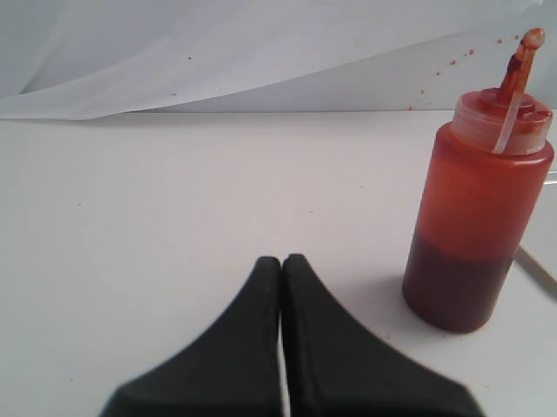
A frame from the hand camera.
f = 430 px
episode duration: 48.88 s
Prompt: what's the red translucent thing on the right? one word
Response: Bottle

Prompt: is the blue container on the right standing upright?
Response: It's standing upright, but it's red, not blue.

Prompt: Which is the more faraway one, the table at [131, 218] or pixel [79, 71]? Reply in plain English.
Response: It would be pixel [79, 71].

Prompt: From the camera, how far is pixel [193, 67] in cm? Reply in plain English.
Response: Pixel [193, 67] sits about 63.0 cm away.

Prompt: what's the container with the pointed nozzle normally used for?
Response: Squeezing out sauce

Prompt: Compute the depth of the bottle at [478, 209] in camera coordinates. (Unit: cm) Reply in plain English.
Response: I'd estimate 27.0 cm.

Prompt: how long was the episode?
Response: 48.88 s

